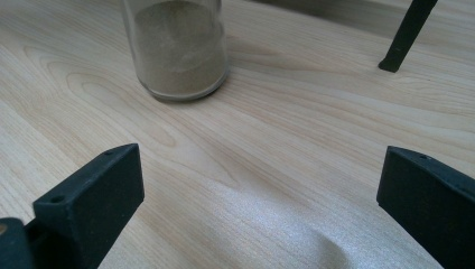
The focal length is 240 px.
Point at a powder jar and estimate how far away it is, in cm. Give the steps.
Pixel: (176, 50)
Edges: (132, 53), (224, 43)
Size in pixels = √((224 - 132)² + (53 - 43)²) = 93 px
Physical size ≈ 6.4 cm
Depth = focal length · physical size / size in pixels = 240 · 6.4 / 93 = 16.5 cm
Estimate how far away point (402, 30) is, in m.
0.18
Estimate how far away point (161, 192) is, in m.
0.13
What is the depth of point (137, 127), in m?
0.16
